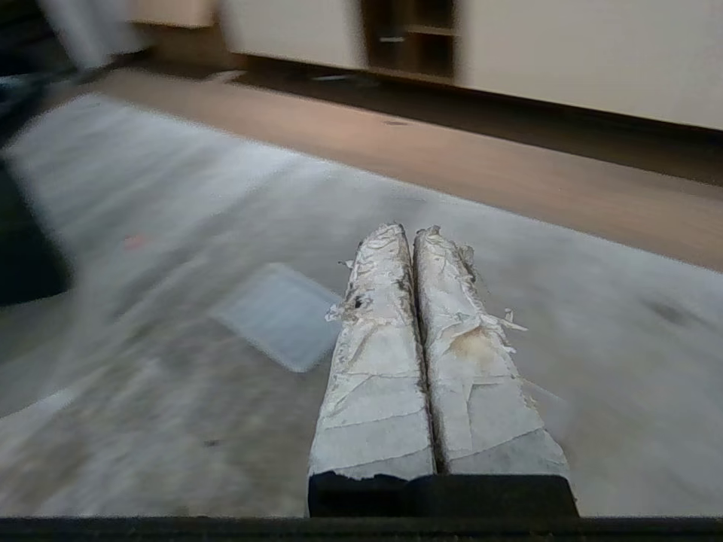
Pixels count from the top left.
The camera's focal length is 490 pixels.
Of point 186,118 and point 662,348, which lies nearer to the camera?

point 662,348

Let me know the depth of point 501,71. Give it in millimeters. Digits only.

1315

I'd like the distance from the camera to point 236,72. Give it in millimeters. Digits only.

1966

Checking: how far is point 501,71 from point 236,72, in millimeters? Digits only.

1133

closest to cam between point 579,383 and point 19,71?

point 579,383

At what distance from the camera does point 629,65 appear, in millimeters? Digits only.

1126

Report the point-to-point distance between point 19,71 and point 186,118. Give it in millimeters. Digits only.

762

So how far is point 629,65 from point 579,383, in millimeters? Digits only.

792

